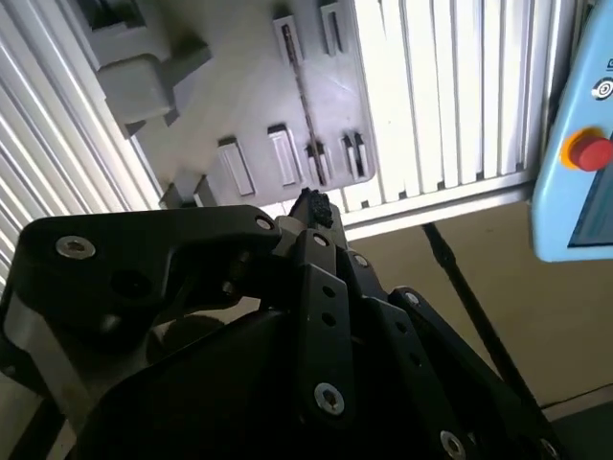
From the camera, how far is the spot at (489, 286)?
about 1.492 m
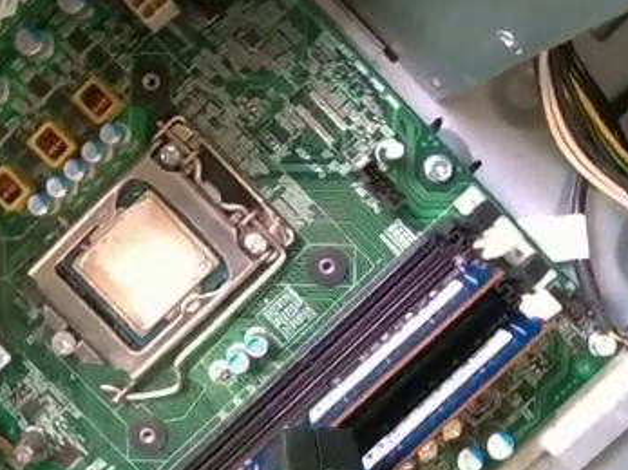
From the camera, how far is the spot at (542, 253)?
about 0.220 m
